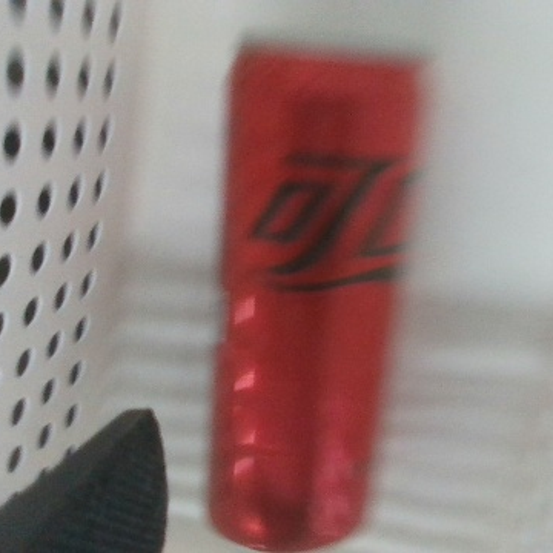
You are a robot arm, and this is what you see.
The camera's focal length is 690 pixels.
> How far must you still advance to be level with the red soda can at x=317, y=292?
8.0 centimeters
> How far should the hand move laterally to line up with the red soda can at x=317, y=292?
1.6 centimeters to the left
